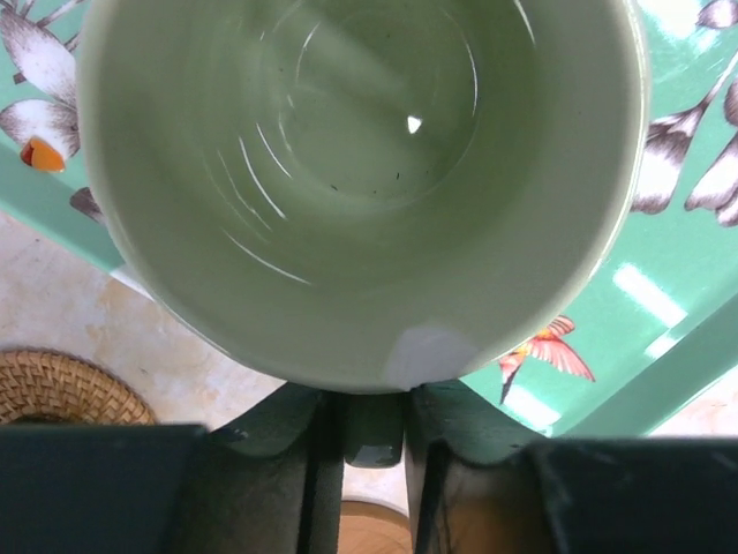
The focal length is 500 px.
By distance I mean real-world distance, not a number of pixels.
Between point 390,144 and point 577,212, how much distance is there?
0.219 feet

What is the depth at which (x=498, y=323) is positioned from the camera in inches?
3.58

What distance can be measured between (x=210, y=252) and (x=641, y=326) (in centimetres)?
17.0

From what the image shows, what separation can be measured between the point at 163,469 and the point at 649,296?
197 mm

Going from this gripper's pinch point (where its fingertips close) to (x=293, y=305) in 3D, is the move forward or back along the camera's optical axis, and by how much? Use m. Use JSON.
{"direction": "back", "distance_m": 0.049}

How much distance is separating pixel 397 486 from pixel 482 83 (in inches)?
7.36

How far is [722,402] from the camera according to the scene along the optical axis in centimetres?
21.5

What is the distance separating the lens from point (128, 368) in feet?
0.680

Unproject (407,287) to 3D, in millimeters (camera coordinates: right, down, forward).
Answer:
(8, 2, 103)

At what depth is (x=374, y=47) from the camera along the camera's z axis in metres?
0.133

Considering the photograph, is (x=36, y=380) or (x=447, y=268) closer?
(x=447, y=268)

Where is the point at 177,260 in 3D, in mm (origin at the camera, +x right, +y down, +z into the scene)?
(-35, -3, 90)

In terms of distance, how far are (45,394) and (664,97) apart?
25.7 cm

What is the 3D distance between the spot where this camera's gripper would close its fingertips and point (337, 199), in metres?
0.044

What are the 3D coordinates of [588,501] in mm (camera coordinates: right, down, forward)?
(14, 14, 32)

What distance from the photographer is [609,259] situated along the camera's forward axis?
0.592 ft

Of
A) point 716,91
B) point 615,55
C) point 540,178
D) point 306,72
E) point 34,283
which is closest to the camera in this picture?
point 615,55

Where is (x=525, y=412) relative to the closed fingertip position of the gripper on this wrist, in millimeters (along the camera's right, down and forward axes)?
(65, 39, 64)

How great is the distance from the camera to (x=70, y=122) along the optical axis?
16.0 cm

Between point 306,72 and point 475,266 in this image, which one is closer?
point 475,266

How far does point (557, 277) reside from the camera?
0.087 m

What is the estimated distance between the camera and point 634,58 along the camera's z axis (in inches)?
2.71

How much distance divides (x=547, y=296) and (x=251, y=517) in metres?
0.063

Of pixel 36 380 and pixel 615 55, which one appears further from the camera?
pixel 36 380

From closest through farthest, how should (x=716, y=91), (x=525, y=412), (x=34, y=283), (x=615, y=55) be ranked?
(x=615, y=55), (x=716, y=91), (x=34, y=283), (x=525, y=412)

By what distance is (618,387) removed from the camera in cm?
20.7

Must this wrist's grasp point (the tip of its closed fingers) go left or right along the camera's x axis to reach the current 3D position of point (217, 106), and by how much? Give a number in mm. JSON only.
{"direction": "left", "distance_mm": 35}
